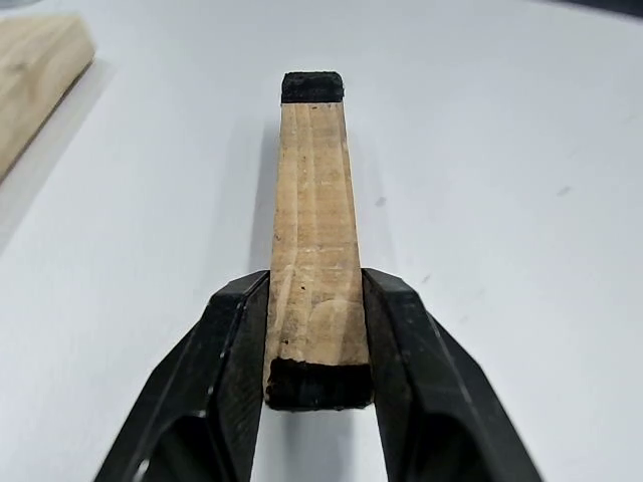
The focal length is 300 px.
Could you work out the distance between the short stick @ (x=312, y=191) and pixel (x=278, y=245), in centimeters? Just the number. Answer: 3
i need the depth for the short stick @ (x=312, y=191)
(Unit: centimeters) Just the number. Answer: 12
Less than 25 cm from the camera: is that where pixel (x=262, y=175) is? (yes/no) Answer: Yes.
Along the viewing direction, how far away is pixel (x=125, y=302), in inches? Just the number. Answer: 5
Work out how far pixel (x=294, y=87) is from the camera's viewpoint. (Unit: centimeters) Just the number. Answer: 15
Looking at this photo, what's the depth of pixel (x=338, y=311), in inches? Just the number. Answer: 4
